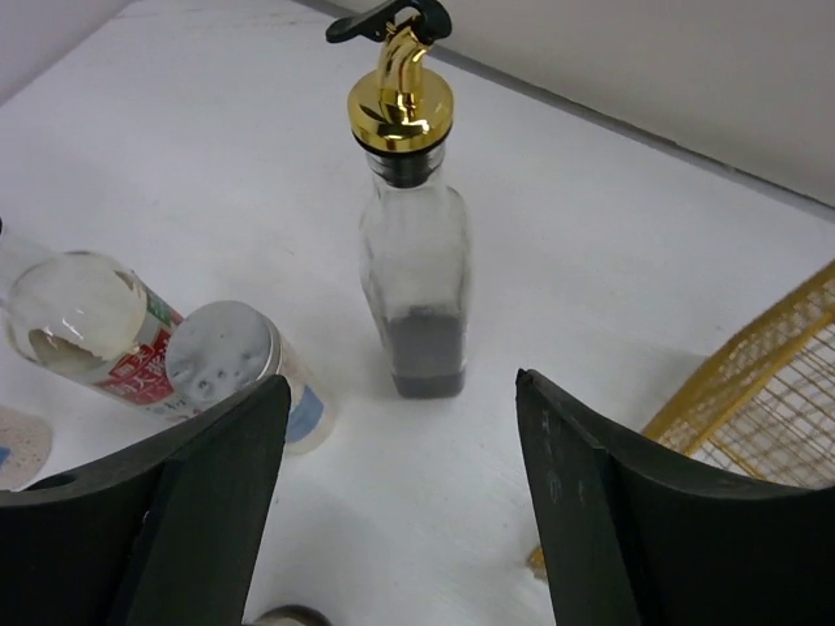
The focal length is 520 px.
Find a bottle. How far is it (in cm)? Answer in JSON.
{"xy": [82, 318], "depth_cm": 24.9}
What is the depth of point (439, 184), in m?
0.201
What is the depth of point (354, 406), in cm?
39.9
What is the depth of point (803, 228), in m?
0.443
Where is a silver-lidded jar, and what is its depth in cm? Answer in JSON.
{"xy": [225, 346], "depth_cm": 25.9}
